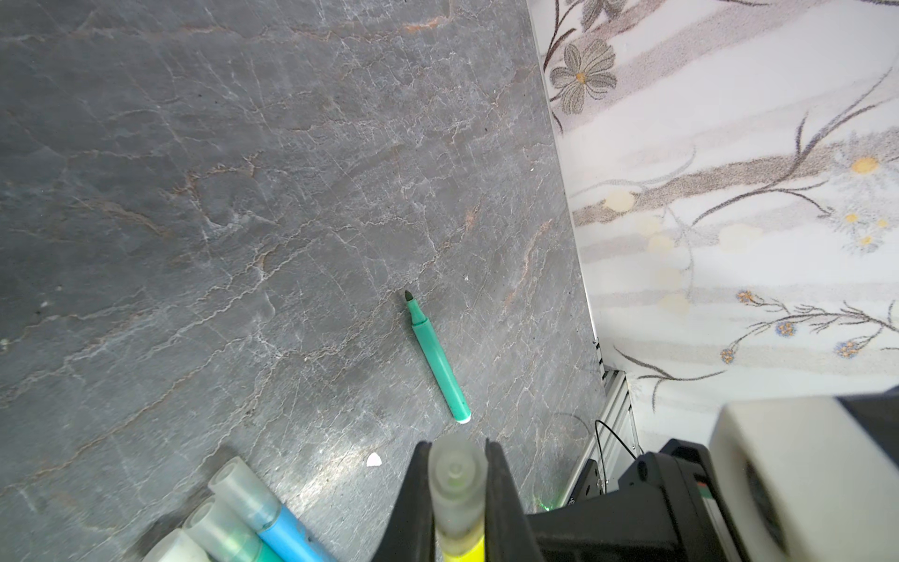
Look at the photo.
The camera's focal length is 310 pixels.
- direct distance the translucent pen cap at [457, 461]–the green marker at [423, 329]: 173 millimetres
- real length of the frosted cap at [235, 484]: 38 millimetres
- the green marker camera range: 249 millimetres
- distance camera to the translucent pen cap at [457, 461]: 79 millimetres
